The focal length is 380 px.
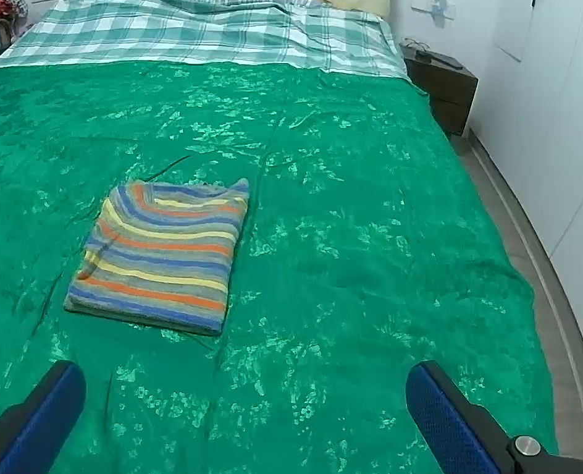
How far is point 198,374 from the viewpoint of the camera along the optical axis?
36.2 cm

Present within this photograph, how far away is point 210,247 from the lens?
19.16 inches

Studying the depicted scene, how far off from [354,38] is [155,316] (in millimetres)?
1531

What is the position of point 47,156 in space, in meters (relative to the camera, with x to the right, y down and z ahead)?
(-0.476, -0.169, 0.634)

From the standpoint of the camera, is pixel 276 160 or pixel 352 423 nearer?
pixel 352 423

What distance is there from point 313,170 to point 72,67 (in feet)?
3.380

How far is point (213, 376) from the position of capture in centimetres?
36.4

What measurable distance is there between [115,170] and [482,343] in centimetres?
62.8

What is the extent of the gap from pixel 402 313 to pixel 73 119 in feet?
2.649

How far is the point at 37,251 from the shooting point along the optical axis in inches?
17.52

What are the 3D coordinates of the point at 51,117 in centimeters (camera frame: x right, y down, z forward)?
(-57.6, -30.6, 77.2)

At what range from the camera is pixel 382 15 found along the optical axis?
1.660 meters

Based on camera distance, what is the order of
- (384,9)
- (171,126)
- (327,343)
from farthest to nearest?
(384,9)
(171,126)
(327,343)

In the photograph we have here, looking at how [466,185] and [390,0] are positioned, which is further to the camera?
[390,0]

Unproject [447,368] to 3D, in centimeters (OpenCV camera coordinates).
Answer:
(18.0, 14.4, 39.1)

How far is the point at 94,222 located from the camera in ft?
1.663

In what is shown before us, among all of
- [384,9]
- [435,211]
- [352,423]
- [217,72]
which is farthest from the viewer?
[384,9]

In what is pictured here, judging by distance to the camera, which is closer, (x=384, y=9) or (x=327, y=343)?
(x=327, y=343)

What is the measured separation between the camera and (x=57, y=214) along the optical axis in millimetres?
508

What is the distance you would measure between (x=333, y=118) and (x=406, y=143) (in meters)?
0.183

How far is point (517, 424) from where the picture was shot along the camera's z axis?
0.334 m

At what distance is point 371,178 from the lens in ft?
2.217

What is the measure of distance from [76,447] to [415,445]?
32.6 centimetres
